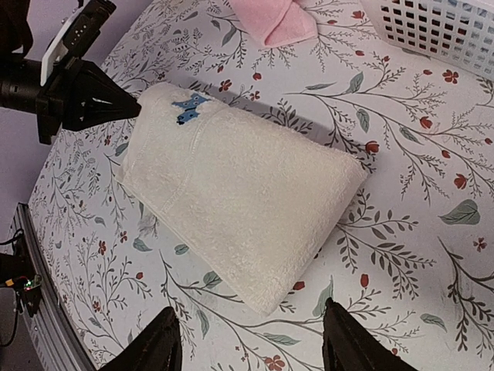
If you kept only the pixel columns with index below width / 2, would the part of the basket located at column 451, row 31 still be visible?
No
Of left or right, which half of the picture contains the part of the basket located at column 451, row 31?
Right
